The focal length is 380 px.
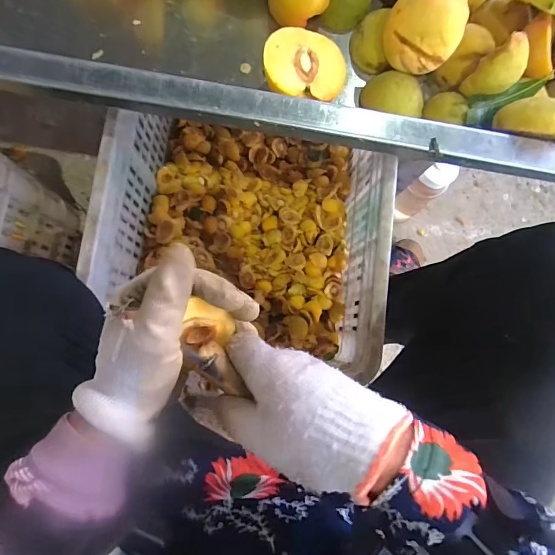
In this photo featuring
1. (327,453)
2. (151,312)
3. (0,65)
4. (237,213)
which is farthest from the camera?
(237,213)

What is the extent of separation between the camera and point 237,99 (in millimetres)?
305

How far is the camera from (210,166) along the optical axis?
0.722m

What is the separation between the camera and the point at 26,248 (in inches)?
23.84

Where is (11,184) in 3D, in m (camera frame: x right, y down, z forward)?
(-0.388, -0.136, 0.557)

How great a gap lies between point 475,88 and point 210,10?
267 millimetres

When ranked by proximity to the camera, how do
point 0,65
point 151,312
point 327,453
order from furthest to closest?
point 0,65, point 151,312, point 327,453

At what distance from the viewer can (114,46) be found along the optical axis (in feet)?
1.218

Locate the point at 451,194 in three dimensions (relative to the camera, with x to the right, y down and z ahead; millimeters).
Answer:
(372, -177, 817)

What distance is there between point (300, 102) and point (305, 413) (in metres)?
0.236

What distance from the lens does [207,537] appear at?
0.916 ft

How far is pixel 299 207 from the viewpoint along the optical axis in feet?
2.370

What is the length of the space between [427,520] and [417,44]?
34.7 centimetres

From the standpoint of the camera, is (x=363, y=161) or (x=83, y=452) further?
(x=363, y=161)

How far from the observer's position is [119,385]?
23.9cm

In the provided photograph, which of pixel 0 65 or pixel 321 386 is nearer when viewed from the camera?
pixel 321 386

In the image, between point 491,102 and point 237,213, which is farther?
point 237,213

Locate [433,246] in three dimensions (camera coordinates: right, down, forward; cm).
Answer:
(32.3, -6.4, 79.3)

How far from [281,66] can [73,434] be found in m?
0.320

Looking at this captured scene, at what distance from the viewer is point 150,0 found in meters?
0.387

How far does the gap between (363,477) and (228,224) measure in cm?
54.8

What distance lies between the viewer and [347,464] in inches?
8.13

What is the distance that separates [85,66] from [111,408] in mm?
270
